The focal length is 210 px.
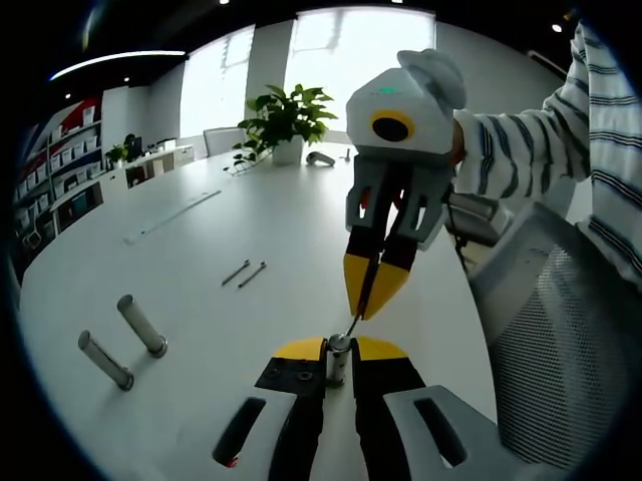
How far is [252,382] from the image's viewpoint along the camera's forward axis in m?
0.137

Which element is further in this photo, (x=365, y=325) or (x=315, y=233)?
(x=315, y=233)

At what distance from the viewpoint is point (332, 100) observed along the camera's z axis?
718 mm

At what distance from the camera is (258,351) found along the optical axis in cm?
16.3

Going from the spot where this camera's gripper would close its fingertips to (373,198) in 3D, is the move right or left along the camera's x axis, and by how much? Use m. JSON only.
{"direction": "right", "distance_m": 0.025}

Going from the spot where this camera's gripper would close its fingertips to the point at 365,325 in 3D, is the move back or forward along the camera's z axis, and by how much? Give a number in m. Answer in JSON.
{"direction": "forward", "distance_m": 0.087}

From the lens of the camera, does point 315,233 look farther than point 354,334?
Yes

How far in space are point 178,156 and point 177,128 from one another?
1413mm

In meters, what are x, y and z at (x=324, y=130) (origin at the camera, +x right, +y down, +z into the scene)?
(-0.051, -0.509, 0.844)

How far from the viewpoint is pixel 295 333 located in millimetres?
186

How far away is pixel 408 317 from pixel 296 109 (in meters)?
0.844

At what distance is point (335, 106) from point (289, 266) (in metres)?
2.478

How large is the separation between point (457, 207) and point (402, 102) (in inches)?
62.77

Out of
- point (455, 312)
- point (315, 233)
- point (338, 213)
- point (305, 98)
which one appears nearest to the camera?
point (455, 312)

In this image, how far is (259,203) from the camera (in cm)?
44.4

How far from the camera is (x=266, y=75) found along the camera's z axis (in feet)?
6.577

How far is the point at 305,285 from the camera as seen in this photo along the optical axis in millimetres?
245

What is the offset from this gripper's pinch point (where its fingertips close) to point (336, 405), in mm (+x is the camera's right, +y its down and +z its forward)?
(-3, 64, 15)

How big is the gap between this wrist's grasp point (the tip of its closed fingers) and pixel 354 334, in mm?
82

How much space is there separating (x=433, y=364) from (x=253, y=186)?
571 millimetres

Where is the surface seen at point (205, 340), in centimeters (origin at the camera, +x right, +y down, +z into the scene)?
(-12.4, 9.0, 16.0)

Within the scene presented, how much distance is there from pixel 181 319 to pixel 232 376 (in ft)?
0.298

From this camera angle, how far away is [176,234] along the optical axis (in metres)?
0.307

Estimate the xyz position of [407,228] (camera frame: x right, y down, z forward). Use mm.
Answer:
(51, -12, 146)

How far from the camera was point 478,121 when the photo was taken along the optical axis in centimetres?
14.6

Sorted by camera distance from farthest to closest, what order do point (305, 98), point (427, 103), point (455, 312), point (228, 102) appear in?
1. point (228, 102)
2. point (305, 98)
3. point (455, 312)
4. point (427, 103)
